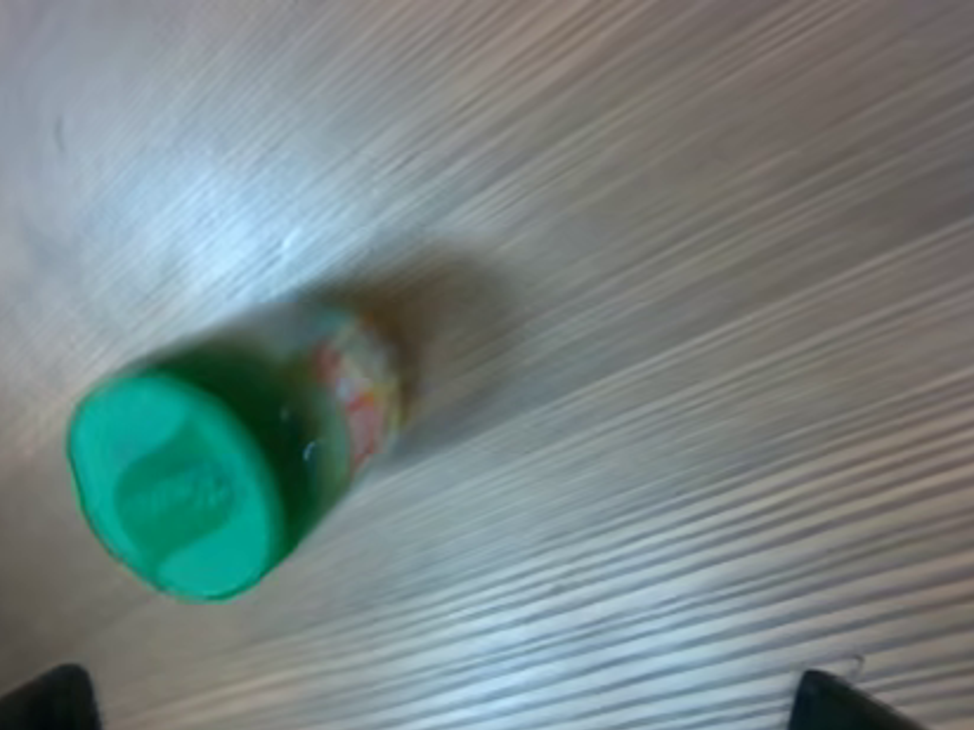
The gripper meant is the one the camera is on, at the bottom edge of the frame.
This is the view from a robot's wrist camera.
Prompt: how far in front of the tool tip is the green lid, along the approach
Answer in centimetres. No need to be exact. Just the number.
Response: 9

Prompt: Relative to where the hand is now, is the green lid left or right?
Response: left

